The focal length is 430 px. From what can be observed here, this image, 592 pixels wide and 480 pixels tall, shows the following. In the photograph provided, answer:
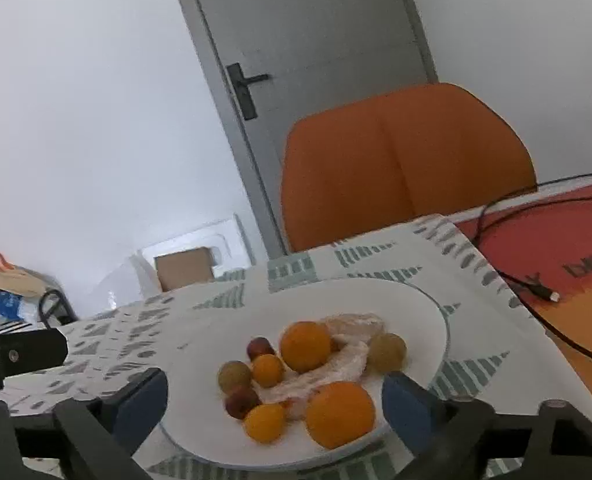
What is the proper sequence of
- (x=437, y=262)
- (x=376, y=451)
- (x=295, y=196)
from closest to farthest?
(x=376, y=451)
(x=437, y=262)
(x=295, y=196)

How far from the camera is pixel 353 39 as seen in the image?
1599 millimetres

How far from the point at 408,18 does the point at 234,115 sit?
82.7 cm

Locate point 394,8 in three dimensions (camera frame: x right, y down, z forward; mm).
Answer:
(410, -948, 1564)

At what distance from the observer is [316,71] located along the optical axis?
1.636 m

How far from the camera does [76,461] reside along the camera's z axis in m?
0.065

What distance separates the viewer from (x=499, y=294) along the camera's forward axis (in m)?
0.315

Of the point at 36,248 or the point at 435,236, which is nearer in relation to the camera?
the point at 435,236

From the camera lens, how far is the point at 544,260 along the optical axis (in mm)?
380

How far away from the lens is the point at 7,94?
1.581 meters

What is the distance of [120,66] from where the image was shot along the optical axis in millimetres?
1594

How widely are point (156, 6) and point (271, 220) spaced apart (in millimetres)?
1034

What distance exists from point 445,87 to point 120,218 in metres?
1.463

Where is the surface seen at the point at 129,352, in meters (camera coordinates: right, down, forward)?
(-0.183, 0.122, 0.440)

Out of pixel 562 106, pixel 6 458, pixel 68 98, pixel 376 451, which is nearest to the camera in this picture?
pixel 6 458

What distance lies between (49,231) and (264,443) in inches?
75.13

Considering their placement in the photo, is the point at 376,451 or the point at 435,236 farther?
the point at 435,236

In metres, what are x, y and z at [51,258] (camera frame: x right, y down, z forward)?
(-1.155, 0.070, 1.824)

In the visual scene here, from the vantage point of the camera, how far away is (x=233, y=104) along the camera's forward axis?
166.0cm

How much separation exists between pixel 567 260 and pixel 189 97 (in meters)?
1.575

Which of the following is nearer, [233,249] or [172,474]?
[172,474]

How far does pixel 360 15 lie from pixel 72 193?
4.703 ft

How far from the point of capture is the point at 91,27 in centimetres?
153.0
